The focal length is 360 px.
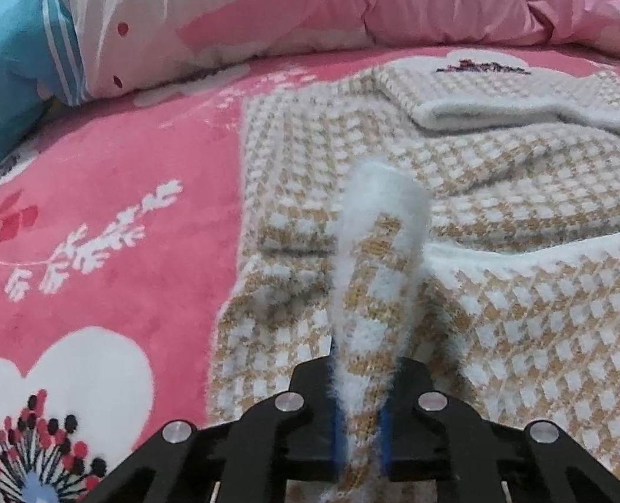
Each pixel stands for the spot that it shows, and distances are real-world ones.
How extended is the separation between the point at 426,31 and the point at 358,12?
9.9 centimetres

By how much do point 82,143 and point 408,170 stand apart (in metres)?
0.448

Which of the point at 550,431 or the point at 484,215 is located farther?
the point at 484,215

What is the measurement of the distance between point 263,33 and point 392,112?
0.942 feet

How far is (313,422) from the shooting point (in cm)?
8.0

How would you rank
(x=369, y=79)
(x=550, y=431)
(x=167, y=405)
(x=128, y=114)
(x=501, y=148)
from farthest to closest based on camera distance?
(x=128, y=114) > (x=369, y=79) > (x=501, y=148) > (x=167, y=405) > (x=550, y=431)

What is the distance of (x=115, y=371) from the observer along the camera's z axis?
6.53 inches

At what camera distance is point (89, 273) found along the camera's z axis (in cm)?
22.0

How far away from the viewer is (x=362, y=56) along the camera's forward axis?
1.392ft

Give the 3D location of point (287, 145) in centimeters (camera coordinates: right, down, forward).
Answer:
(-1.4, -6.1, 20.4)

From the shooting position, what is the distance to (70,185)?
0.321m

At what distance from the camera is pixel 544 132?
0.173 m

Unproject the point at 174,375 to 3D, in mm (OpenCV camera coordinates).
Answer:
(-68, 60, 161)

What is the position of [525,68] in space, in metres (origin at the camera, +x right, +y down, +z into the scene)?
(0.260, -0.230, 0.348)

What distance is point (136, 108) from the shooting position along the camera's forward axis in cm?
45.9

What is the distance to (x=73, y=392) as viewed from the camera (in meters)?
0.159

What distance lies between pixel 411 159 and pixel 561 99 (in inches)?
5.33

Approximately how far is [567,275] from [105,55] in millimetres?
581

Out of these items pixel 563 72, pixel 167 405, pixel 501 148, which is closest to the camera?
pixel 167 405

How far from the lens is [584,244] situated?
13.6cm

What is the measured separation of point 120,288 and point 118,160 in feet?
0.590

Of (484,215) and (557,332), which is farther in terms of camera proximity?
(484,215)

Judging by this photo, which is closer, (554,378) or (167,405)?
(554,378)
